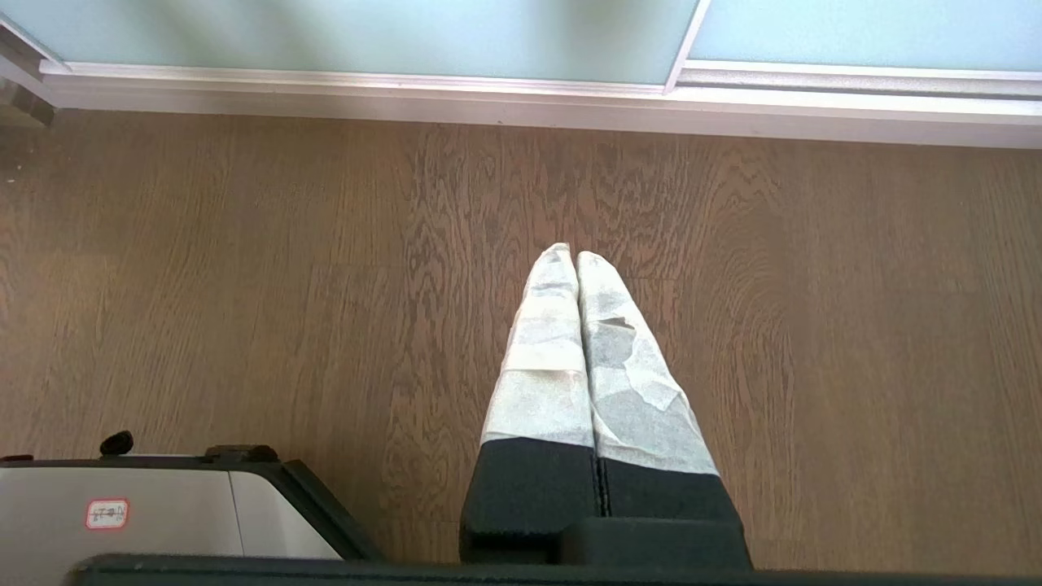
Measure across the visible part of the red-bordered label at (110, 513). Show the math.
Actual span ~ 3.4 cm
Edge pixels: (85, 515), (128, 513)
Span in the image = sqrt((128 - 85)**2 + (515 - 513)**2) = 43 px
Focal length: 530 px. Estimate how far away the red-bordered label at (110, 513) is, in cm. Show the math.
Depth = focal length * actual span / span in the image = 530 * 3.4 / 43 = 41.9 cm
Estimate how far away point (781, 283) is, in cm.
72.0
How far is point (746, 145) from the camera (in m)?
0.761
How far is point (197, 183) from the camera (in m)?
0.750
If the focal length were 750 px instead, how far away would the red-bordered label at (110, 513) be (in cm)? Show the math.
Depth = focal length * actual span / span in the image = 750 * 3.4 / 43 = 59.3 cm
